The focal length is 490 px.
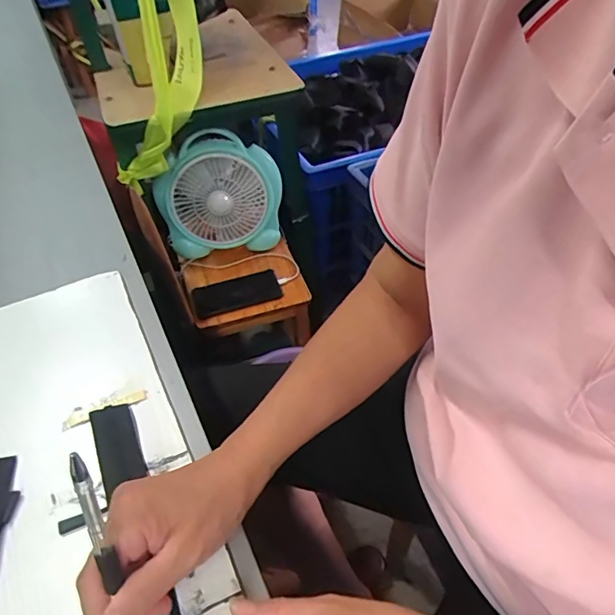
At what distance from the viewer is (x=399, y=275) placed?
399 millimetres

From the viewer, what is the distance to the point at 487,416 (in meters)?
0.302

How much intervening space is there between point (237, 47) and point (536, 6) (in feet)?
3.301

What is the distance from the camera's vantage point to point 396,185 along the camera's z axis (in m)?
0.342

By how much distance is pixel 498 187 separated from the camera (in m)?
0.239

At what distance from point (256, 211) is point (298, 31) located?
0.998 m

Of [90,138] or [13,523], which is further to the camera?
[90,138]

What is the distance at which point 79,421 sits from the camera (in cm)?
41.4

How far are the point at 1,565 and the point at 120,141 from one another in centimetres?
65.1

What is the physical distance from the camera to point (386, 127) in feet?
4.520

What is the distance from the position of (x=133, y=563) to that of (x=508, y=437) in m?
0.235

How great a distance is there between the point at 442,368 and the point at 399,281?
4.50 inches

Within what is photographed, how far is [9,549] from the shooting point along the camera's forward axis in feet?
1.126

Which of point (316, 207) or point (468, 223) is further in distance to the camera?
point (316, 207)

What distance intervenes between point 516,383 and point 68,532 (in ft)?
1.058

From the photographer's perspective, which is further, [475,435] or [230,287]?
[230,287]

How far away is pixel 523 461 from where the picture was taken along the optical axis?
0.922ft

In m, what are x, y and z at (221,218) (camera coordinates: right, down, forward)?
(-0.166, -0.173, 0.947)

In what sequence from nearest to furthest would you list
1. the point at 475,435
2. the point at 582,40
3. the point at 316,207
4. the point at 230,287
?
the point at 582,40 → the point at 475,435 → the point at 230,287 → the point at 316,207

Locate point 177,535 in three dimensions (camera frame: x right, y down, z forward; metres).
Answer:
(-0.078, 0.138, 0.295)

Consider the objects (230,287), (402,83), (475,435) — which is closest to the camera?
(475,435)

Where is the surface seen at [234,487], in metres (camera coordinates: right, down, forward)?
(-0.048, 0.120, 0.324)

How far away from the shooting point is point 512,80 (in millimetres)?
219
